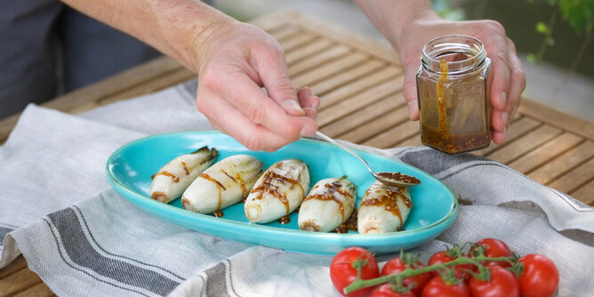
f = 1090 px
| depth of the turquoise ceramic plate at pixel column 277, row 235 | 1.004 meters. |
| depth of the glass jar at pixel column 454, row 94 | 1.063 meters. |
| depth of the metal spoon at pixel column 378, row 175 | 1.074 meters. |
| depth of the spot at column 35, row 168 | 1.223 meters. |
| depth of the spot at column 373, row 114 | 1.329 meters. |
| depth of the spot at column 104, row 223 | 1.105 meters. |
